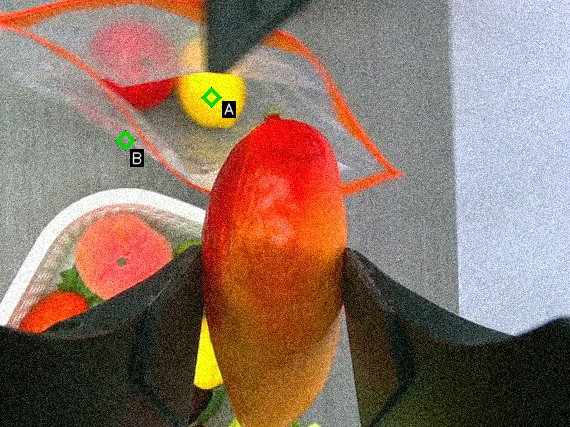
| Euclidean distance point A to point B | 10.0 cm |
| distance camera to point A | 37.3 cm |
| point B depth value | 39.3 cm |
